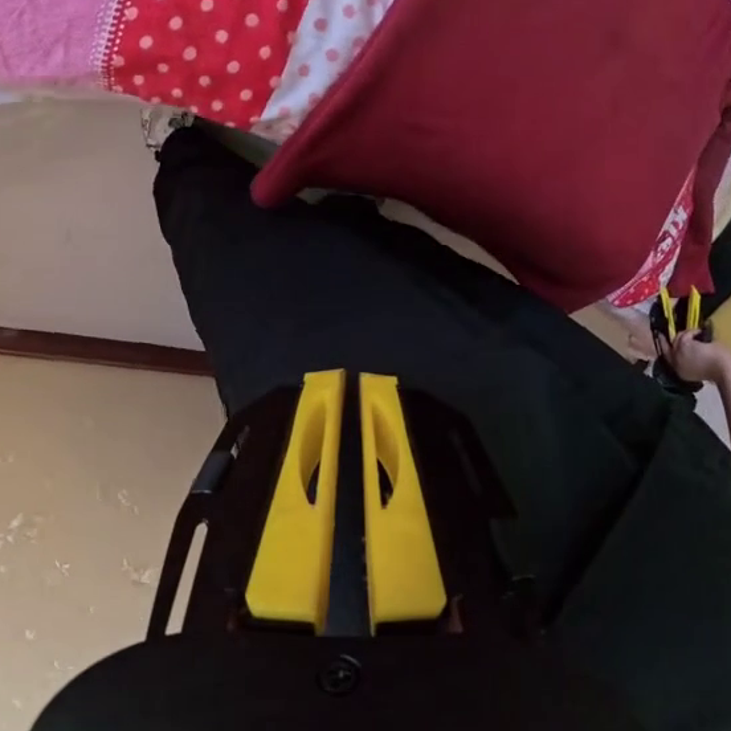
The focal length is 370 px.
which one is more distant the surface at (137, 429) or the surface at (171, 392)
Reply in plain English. The surface at (171, 392), it's more distant.
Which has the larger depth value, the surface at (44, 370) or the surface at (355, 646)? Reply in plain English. The surface at (44, 370) is further.
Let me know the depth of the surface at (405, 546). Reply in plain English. Looks like 70 millimeters.
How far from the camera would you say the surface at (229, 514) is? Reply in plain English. It's 74 millimeters away.
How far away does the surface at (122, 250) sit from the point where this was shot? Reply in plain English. 775 millimeters from the camera.
